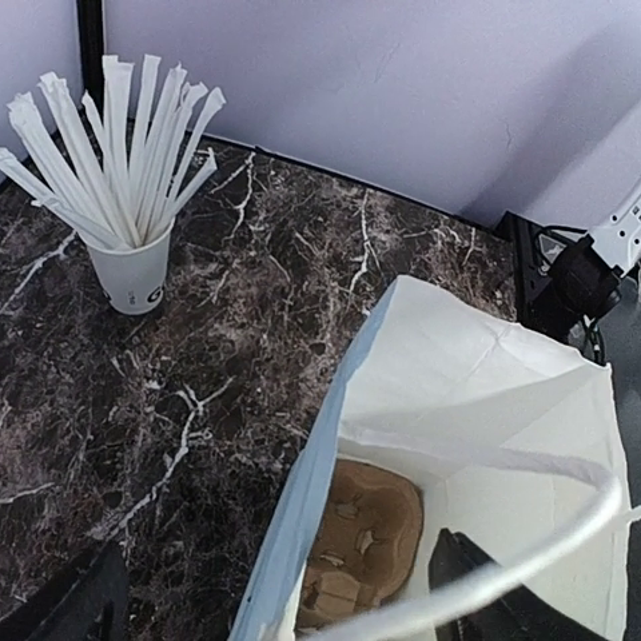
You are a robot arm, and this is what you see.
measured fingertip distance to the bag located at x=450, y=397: 16.0 centimeters.
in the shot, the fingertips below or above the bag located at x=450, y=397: Below.
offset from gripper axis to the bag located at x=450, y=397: 9.1 centimeters to the right, 3.9 centimeters down.
